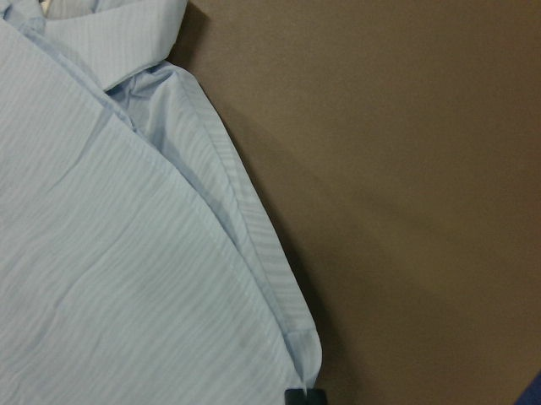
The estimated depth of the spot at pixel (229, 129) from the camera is 8.3 inches.
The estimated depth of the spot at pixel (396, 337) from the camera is 7.1 inches.
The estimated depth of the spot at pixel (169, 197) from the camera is 8.4 inches.
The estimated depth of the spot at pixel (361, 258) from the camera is 7.4 inches.
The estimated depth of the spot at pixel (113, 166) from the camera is 8.8 inches.
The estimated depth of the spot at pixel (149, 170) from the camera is 8.5 inches.
